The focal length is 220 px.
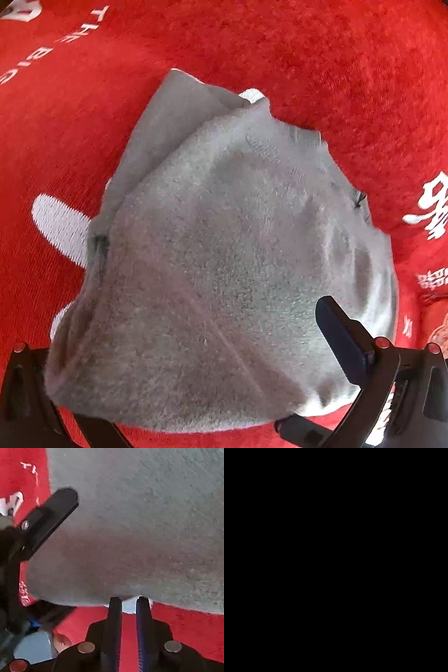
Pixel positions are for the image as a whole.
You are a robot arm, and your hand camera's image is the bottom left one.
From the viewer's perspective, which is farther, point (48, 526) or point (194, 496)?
point (48, 526)

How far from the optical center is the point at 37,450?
38.5 centimetres

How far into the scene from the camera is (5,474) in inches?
17.81

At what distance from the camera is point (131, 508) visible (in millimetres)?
142

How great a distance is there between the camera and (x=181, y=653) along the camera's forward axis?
2.84 inches

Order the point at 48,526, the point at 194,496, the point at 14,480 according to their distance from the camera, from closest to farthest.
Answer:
the point at 194,496, the point at 48,526, the point at 14,480

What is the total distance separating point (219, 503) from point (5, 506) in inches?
26.85

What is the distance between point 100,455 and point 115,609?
4.85 inches

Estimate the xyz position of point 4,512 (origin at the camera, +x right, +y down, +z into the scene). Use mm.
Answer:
(-365, -154, 672)

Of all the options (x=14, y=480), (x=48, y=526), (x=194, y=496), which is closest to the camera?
(x=194, y=496)

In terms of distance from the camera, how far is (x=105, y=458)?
0.526 ft

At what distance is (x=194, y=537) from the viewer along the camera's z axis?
109mm

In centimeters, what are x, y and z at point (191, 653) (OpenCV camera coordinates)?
(2.8, 3.4, 7.2)

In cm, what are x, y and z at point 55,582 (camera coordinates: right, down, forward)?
(-4.3, 1.7, 16.5)

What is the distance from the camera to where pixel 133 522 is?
5.54 inches

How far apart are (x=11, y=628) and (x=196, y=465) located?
0.157 metres

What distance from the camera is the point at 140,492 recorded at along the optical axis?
13.6cm

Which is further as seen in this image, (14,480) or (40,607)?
(14,480)

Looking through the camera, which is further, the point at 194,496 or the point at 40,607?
the point at 40,607

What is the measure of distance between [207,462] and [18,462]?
43.9 cm

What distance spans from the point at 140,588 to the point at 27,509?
0.520 meters

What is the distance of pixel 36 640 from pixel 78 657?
4.39 inches

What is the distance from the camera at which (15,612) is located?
0.462 feet
